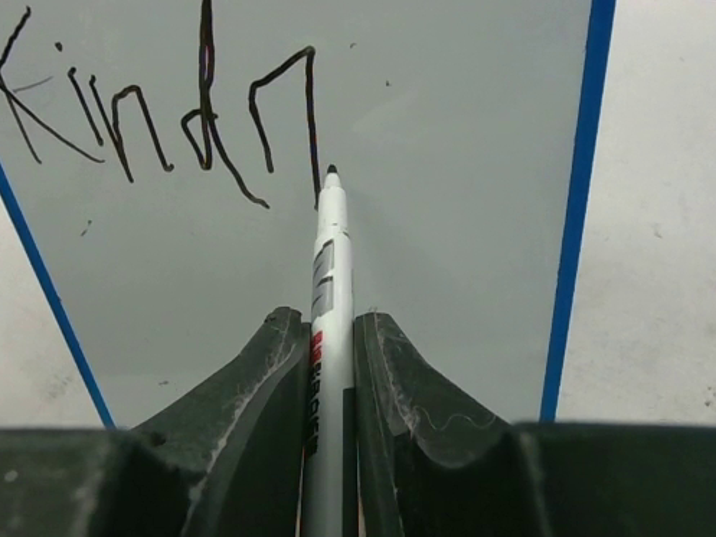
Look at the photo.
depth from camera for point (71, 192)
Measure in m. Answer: Approximately 0.229m.
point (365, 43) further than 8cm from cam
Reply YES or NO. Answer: YES.
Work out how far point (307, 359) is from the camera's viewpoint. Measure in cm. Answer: Approximately 12.3cm.
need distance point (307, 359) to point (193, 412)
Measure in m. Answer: Approximately 0.042m.
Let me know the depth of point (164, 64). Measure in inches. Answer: Approximately 7.5in.
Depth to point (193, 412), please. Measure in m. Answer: Approximately 0.083m.
